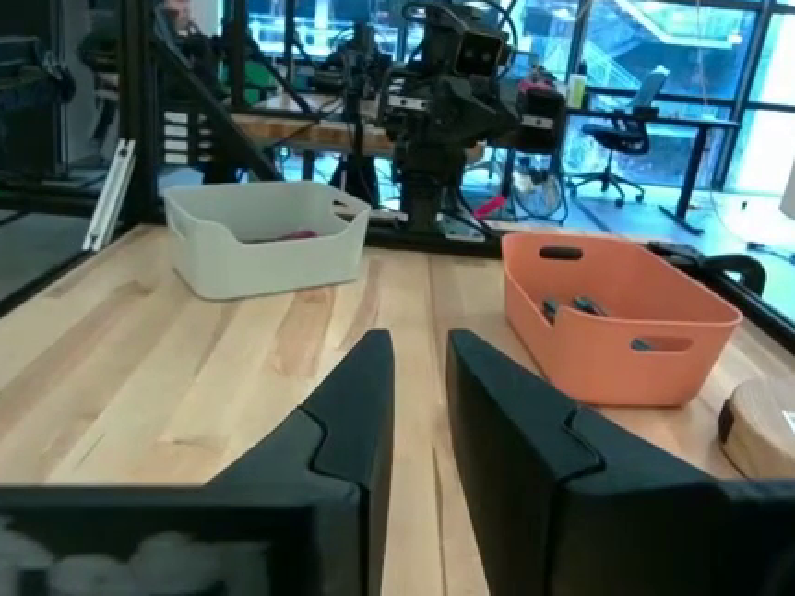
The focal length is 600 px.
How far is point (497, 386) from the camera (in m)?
0.08
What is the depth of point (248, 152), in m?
0.74
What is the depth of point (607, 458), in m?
0.06
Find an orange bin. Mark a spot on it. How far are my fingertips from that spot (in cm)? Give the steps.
Where the fingertips would meet: pixel (434, 361), depth ≈ 10.9 cm
Orange bin: pixel (629, 357), depth ≈ 43.1 cm
Forward = object depth − fingertip depth = 43.1 − 10.9 = 32.2 cm
Right of the fingertips ≈ 17.2 cm
Down from the fingertips ≈ 5.2 cm
Total distance = √(forward² + right² + down²) = √(32.2² + 17.2² + 5.2²) = 36.9 cm
